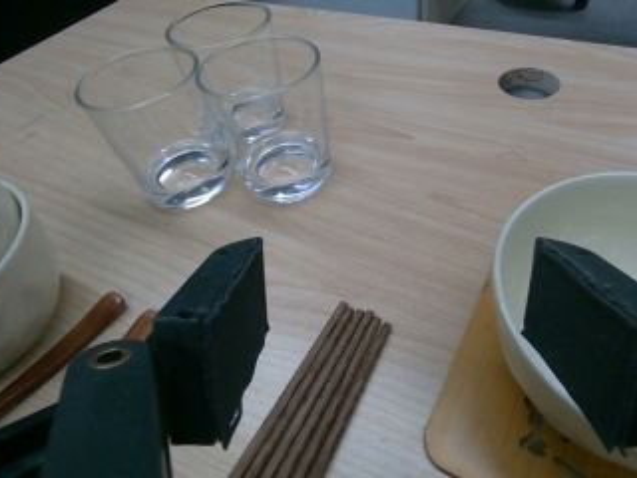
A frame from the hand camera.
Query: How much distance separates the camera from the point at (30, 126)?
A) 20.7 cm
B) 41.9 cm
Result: B
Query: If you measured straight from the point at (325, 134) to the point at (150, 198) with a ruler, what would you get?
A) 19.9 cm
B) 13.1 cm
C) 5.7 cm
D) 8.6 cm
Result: B
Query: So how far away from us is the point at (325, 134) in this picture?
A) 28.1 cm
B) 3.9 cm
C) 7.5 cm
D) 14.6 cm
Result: A
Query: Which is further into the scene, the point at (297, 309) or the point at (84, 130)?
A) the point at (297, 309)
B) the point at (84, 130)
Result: B
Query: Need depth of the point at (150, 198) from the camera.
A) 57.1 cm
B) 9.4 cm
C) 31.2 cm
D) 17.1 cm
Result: C
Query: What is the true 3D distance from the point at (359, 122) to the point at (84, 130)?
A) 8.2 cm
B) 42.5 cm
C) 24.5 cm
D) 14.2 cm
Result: C
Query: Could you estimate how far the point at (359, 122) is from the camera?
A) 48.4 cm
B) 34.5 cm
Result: B
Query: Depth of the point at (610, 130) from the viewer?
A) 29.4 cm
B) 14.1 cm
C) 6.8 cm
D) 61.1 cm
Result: A
